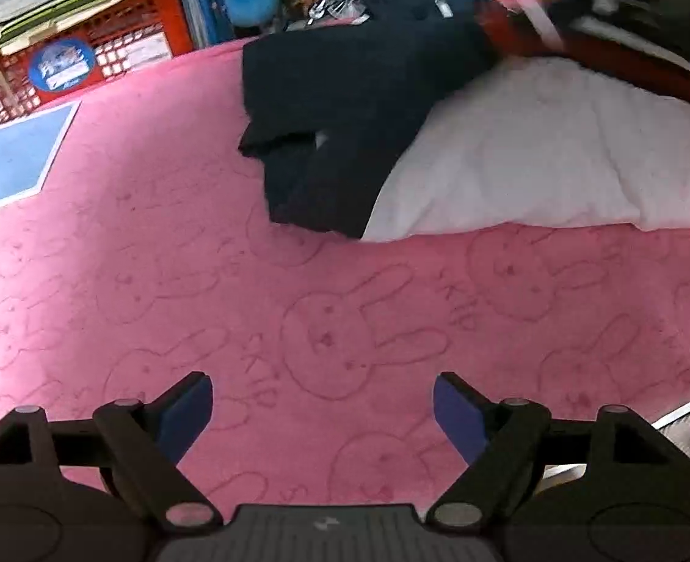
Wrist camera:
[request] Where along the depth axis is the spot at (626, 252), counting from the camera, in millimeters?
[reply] roughly 285 mm
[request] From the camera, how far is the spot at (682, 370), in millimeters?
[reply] roughly 234 mm
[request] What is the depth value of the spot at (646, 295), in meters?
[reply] roughly 0.265 m
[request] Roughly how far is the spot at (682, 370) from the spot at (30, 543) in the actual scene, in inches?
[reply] roughly 12.7 in
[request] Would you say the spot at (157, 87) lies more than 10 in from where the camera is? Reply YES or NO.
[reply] YES
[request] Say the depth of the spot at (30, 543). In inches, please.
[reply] roughly 1.8 in
